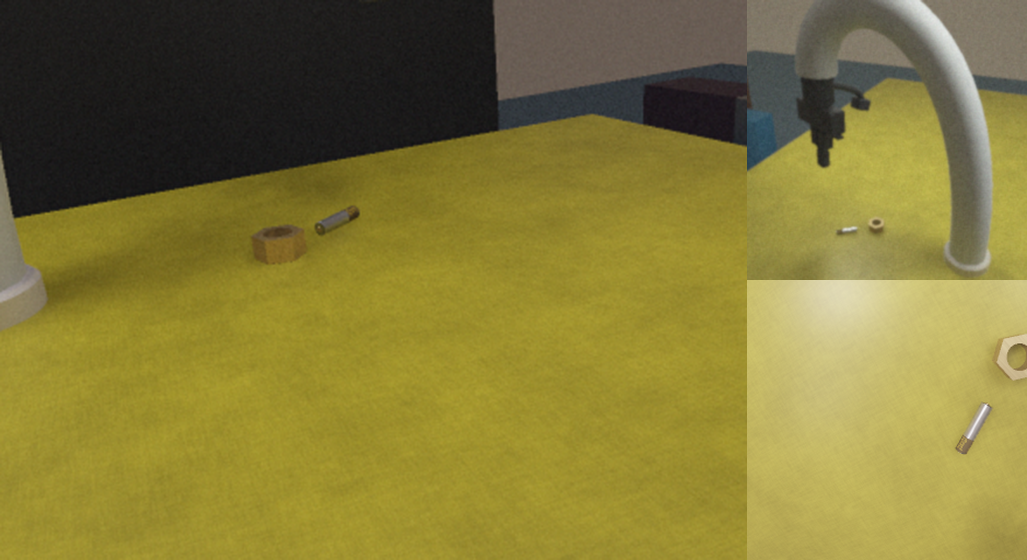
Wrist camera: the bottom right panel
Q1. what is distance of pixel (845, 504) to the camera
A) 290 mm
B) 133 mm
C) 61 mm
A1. A)

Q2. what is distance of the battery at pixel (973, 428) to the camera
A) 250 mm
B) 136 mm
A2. A)

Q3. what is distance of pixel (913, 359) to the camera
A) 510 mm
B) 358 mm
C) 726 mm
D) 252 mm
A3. D)

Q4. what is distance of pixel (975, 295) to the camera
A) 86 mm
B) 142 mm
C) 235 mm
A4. C)

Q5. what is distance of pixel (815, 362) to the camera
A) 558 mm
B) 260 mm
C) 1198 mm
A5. B)

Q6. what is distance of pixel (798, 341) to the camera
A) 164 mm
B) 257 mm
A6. B)

